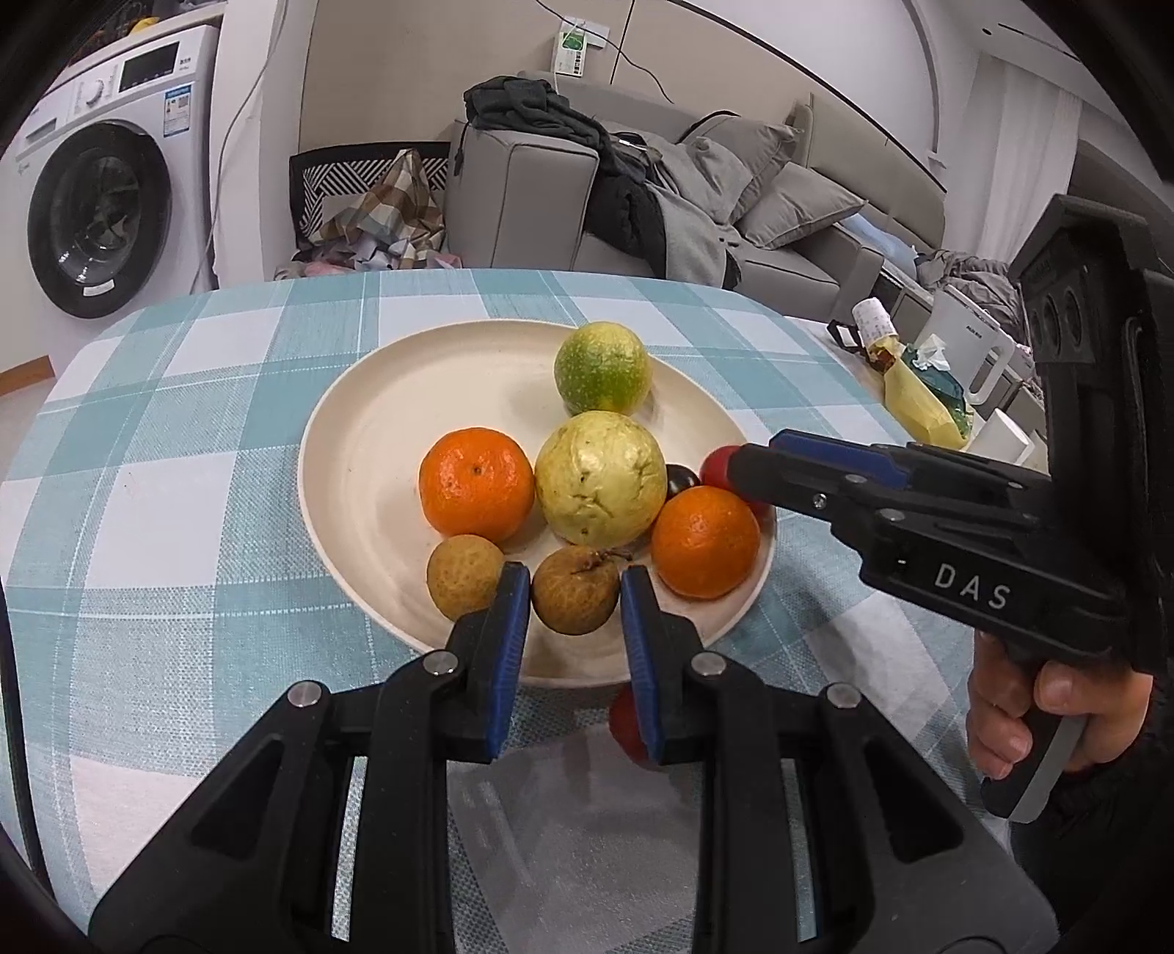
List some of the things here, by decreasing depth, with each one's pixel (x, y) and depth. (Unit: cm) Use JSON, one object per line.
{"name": "gray pillow", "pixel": [800, 202], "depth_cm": 114.2}
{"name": "gray pillow", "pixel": [765, 149], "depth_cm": 101.7}
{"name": "gray sofa", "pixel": [512, 199], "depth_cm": 74.7}
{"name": "black jacket", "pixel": [516, 103], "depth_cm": 70.4}
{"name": "yellow plastic bag", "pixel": [908, 399], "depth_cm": 50.2}
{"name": "green lime", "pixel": [602, 365], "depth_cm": 20.0}
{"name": "beige round plate", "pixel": [364, 445], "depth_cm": 18.1}
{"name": "dark purple grape", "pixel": [681, 478], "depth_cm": 17.7}
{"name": "red cherry tomato", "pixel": [624, 727], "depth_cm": 11.1}

